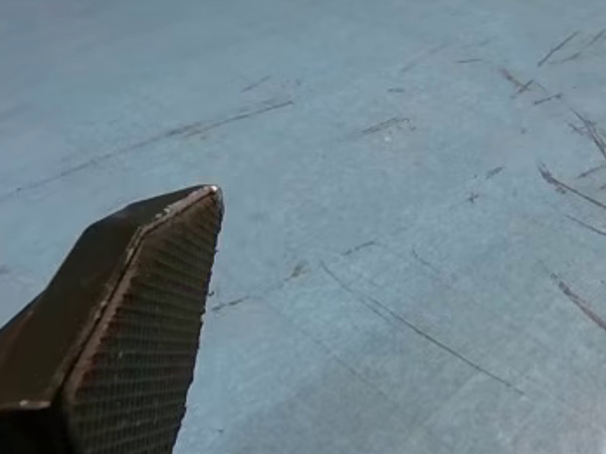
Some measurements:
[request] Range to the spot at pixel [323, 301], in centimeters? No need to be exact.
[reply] around 16 cm
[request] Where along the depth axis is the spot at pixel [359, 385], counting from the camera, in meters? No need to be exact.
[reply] around 0.14 m
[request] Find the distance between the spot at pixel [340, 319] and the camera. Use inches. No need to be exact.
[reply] around 6 in
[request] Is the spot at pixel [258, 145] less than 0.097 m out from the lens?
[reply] nope
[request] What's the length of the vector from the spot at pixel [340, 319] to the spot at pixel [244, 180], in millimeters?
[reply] around 68 mm
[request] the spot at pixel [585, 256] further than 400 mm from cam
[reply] nope
